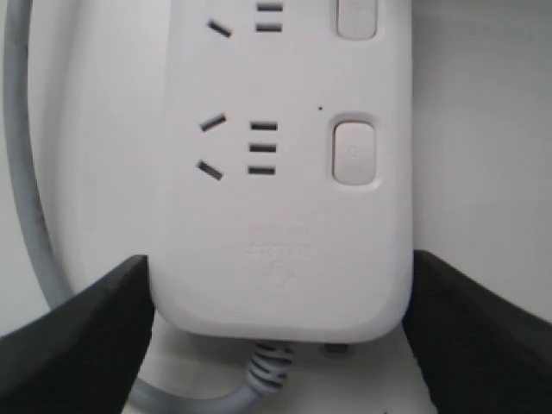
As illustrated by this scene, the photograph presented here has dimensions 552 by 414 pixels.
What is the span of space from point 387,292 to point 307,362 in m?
0.042

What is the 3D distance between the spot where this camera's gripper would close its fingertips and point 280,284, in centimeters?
1.5

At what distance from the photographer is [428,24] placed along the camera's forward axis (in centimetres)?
14.8

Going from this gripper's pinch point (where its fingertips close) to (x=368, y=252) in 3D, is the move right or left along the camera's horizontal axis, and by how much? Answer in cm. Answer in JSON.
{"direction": "right", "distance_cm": 2.2}

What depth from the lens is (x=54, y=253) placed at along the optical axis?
0.140m

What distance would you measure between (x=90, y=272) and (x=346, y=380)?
0.288 feet

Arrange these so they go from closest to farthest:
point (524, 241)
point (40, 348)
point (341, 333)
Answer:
point (40, 348) → point (341, 333) → point (524, 241)

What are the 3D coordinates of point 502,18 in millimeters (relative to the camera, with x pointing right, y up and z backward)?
(78, 58, -148)

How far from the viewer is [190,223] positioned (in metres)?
0.111

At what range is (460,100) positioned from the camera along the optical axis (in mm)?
144

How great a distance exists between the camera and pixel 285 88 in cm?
11.6

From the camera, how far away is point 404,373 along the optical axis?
13.0cm

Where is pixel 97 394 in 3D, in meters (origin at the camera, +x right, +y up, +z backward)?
(-0.030, -0.035, -0.073)

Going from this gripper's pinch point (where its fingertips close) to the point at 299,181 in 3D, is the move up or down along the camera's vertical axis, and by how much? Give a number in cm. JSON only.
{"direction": "up", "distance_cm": 3.4}

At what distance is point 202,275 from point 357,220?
42 mm

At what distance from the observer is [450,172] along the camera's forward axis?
14.0 cm

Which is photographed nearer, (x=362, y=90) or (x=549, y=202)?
(x=362, y=90)

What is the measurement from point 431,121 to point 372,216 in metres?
0.053

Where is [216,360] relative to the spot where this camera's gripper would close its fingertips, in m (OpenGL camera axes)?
(-0.020, -0.022, -0.014)

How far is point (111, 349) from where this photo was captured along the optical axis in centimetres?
8.0

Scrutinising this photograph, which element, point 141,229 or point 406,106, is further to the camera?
point 141,229

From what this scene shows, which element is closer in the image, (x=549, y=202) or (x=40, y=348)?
(x=40, y=348)

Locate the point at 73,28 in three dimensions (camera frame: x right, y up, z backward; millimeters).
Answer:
(-71, 57, -152)

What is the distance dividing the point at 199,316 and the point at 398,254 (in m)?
0.053

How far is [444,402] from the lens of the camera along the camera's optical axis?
0.087m

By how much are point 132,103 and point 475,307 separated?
0.396ft

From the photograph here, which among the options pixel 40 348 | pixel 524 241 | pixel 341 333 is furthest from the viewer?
pixel 524 241
